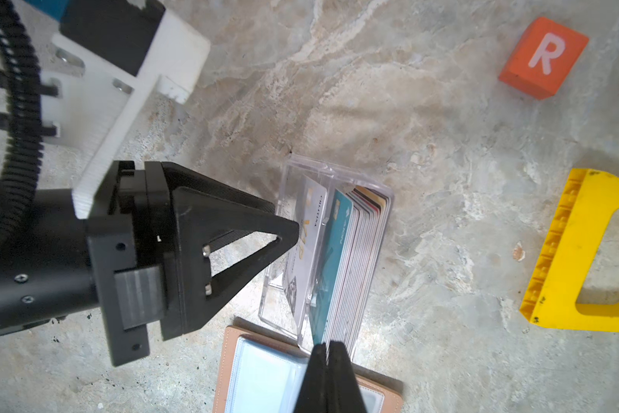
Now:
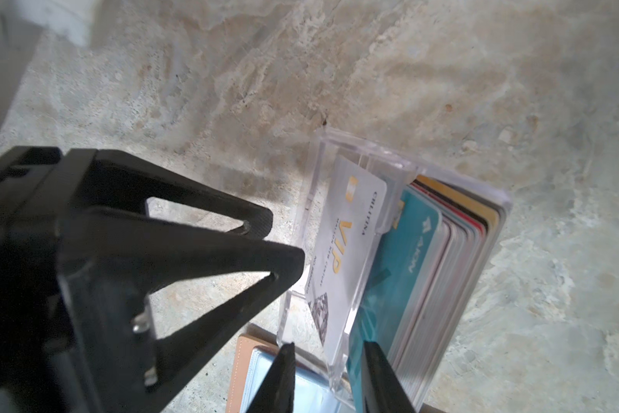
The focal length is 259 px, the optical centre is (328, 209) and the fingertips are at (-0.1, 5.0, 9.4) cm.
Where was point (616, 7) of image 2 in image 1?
[471, 76]
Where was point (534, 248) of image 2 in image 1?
[443, 238]
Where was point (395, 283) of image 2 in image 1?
[335, 255]
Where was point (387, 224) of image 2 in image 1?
[328, 216]
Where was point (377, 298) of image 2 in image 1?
[327, 269]
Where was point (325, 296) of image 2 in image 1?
[294, 279]
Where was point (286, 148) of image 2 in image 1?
[262, 172]
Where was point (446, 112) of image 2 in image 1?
[374, 143]
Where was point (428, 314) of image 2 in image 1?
[352, 270]
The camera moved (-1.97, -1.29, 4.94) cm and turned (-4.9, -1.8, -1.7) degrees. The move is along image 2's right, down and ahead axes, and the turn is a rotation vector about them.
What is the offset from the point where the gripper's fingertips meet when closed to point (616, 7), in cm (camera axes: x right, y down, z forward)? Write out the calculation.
Same point in image 1: (471, 76)
Lens distortion: small
With the camera's turn undone = (471, 76) rotated by (4.9, 1.8, 1.7) degrees = (494, 49)
Shift in x = 494 - 616 = -122 px
Pixels from centre = 494 - 328 = 166 px
Depth = (focal length * move right - pixels from centre * move ahead) / shift = (259 * (-1.97) - 166 * 4.94) / (-122) = (-510.23 - 820.04) / (-122) = -1330.27 / (-122) = 10.9 cm
Right of the camera: about 12.1 cm
Down from the camera: about -8.0 cm
Offset = (right, down, depth) - fingertips = (12.1, -8.0, 10.9) - (-0.1, 5.0, 9.4) = (12.2, -13.0, 1.5) cm
Is that point where the fingertips would close? no
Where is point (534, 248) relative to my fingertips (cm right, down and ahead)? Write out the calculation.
Same point in image 1: (443, 238)
Lens distortion: small
With the camera's turn undone = (443, 238) rotated by (4.9, 1.8, 1.7) degrees = (452, 220)
Shift in x = 452 - 534 = -82 px
Pixels from centre = 452 - 328 = 124 px
Depth = (focal length * move right - pixels from centre * move ahead) / shift = (259 * (-1.97) - 124 * 4.94) / (-82) = (-510.23 - 612.56) / (-82) = -1122.79 / (-82) = 13.7 cm
Right of the camera: about 10.9 cm
Down from the camera: about 1.9 cm
Offset = (right, down, depth) - fingertips = (10.9, 1.9, 13.7) - (-0.1, 5.0, 9.4) = (11.0, -3.1, 4.3) cm
Is that point where the fingertips would close? no
